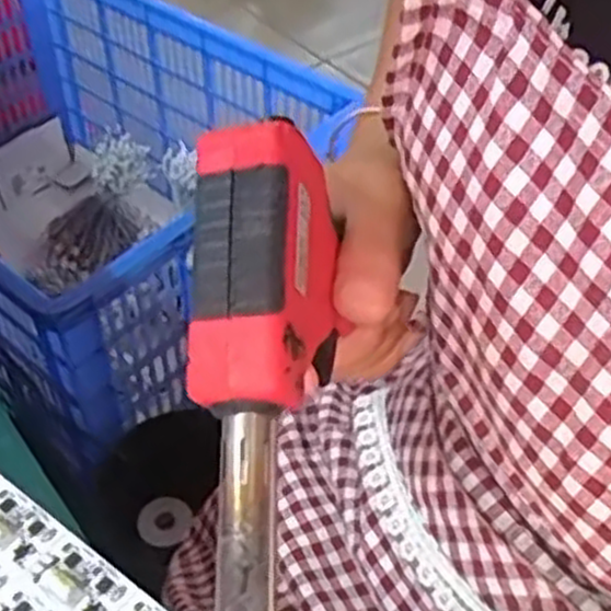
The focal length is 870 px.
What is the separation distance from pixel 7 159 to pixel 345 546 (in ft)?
4.000

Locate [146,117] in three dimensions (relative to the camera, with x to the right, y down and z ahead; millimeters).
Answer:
(-241, -283, 1303)

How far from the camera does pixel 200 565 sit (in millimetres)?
471

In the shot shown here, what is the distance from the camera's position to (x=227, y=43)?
112.5 cm

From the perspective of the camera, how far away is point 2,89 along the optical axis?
1.365 metres

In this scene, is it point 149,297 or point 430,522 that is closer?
point 430,522

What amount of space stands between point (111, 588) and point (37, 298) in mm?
538

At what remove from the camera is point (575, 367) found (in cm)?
23.6

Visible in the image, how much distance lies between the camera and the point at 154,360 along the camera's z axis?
964 millimetres

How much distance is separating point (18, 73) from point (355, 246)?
48.61 inches

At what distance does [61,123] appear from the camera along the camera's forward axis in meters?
1.473

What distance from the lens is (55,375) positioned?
35.29 inches

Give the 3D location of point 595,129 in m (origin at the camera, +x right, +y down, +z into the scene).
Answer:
(0.069, -0.042, 0.211)

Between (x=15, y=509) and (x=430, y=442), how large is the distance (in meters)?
0.165

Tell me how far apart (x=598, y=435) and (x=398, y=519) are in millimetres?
142

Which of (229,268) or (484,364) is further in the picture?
(484,364)

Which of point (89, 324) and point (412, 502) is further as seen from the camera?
point (89, 324)

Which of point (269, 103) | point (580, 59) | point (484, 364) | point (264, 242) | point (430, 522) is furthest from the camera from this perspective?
point (269, 103)

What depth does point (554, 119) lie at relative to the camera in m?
0.222

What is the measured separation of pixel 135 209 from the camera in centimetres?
135.7

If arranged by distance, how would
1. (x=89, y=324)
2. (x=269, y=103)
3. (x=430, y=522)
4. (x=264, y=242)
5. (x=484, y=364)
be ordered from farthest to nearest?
(x=269, y=103)
(x=89, y=324)
(x=430, y=522)
(x=484, y=364)
(x=264, y=242)

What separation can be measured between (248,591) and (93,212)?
45.74 inches

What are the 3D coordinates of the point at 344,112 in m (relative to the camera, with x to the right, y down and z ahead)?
(0.044, -0.221, 0.998)
